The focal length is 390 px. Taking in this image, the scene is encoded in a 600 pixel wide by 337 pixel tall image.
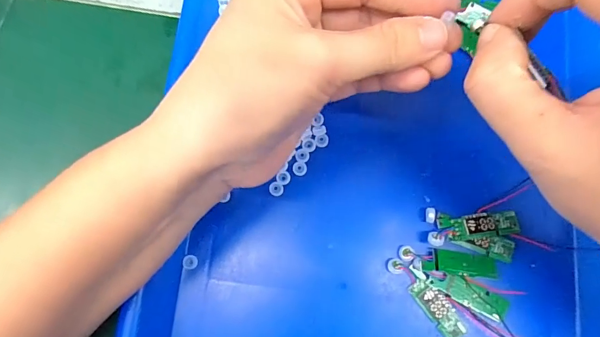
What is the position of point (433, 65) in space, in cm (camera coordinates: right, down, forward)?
(5.5, -4.2, 15.8)

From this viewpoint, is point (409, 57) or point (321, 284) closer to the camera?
point (409, 57)

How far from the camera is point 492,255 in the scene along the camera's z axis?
20.7 cm

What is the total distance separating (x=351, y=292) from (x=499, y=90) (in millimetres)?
148

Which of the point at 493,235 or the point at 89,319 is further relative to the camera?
the point at 493,235

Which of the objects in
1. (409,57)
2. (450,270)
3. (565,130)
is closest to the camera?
(565,130)

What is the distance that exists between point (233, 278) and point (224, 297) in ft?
0.036

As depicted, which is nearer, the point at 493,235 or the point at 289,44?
the point at 289,44

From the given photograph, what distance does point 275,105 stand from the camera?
0.427ft

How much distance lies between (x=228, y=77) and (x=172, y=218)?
0.062 metres

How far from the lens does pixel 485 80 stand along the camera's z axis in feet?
0.433

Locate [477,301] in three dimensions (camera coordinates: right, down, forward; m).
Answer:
(0.093, 0.070, 0.203)

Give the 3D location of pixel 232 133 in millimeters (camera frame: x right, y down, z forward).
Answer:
(-23, -12, 132)

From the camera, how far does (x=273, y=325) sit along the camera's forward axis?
0.734ft

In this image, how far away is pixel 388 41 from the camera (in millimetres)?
142

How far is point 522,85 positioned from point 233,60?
0.096 metres

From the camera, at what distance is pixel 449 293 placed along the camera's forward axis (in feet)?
0.662

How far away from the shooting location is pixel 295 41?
0.437ft

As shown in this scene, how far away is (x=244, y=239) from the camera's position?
8.86 inches

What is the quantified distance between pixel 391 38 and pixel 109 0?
20.6 centimetres

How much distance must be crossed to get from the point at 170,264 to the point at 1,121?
6.31 inches

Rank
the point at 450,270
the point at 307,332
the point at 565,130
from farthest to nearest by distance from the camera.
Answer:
the point at 307,332
the point at 450,270
the point at 565,130

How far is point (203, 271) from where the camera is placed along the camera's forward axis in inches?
8.44
